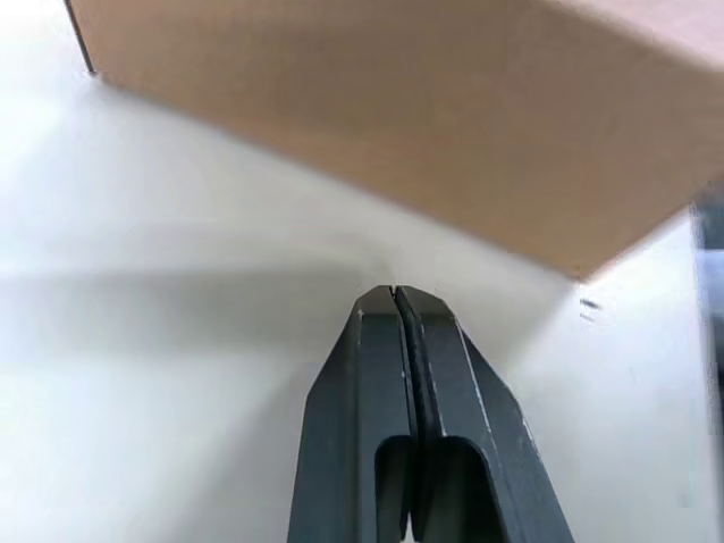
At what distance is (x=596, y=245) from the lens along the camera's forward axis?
0.104 metres

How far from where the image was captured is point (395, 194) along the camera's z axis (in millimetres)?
113

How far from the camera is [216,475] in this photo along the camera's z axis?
0.080m

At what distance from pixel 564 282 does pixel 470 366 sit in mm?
63

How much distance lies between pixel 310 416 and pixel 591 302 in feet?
0.279

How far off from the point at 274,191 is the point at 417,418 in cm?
6.9

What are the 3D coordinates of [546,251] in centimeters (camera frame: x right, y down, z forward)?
(4.6, -0.5, 11.2)

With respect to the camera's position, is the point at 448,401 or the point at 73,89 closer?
the point at 448,401

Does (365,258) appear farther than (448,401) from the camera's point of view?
Yes

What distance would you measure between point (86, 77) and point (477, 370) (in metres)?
0.119

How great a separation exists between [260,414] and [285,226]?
4.4 cm

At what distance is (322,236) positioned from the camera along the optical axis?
10.8 centimetres

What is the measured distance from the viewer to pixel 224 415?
0.085m

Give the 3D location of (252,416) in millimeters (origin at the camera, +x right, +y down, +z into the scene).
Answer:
(-21, 28, 86)

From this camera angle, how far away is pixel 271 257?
4.05 inches

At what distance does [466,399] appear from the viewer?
2.41 inches

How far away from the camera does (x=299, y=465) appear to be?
0.058 metres

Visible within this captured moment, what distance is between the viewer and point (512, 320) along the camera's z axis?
0.355 ft

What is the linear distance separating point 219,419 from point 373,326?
0.037 m

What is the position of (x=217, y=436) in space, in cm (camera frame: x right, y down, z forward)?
(-2.7, 3.1, 8.3)

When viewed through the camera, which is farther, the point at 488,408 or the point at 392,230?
the point at 392,230
